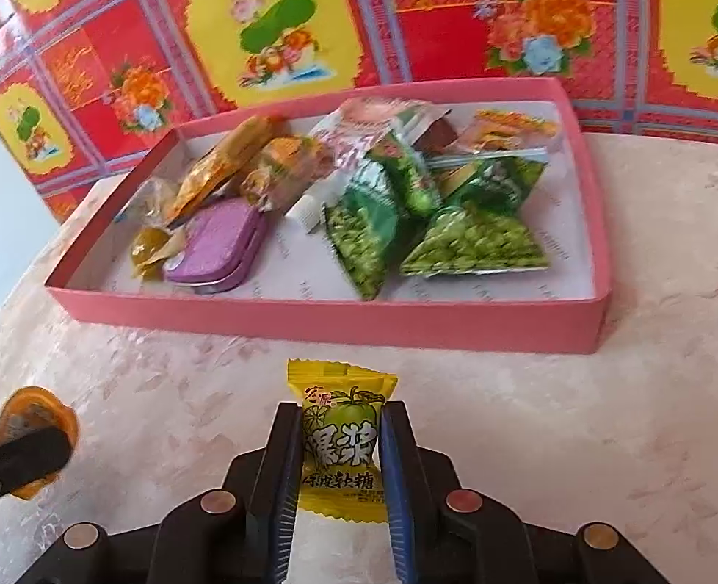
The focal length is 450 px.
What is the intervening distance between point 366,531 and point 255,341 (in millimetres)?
96

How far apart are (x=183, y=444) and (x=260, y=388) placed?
1.58 inches

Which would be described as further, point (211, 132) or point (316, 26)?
point (211, 132)

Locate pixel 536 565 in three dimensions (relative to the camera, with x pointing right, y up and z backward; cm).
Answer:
(3.1, -4.7, -6.3)

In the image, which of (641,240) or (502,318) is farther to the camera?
(641,240)

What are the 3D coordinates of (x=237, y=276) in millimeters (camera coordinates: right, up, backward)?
(-59, 8, -215)

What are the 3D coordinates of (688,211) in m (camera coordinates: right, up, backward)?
(0.165, 0.041, -0.180)

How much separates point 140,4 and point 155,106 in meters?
0.09

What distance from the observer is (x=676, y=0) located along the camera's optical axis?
16.3 cm

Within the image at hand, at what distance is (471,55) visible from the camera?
9.28 inches

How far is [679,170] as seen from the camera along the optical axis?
199 millimetres

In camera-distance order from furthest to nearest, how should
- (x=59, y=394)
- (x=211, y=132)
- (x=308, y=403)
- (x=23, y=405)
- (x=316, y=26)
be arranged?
(x=211, y=132)
(x=316, y=26)
(x=59, y=394)
(x=23, y=405)
(x=308, y=403)

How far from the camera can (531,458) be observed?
0.434ft

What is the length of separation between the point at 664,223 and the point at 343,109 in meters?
0.19

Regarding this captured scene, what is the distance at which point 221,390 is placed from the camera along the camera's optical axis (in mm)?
180

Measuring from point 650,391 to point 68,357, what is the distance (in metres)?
0.28

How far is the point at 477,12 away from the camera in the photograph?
213 mm

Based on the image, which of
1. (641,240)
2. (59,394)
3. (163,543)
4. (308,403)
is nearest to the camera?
(163,543)

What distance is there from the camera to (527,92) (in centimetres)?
23.8

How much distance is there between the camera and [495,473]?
132 millimetres

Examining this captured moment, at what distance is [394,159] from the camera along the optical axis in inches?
7.17

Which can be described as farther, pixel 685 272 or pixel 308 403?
pixel 685 272

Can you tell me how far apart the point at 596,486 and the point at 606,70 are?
0.23 m
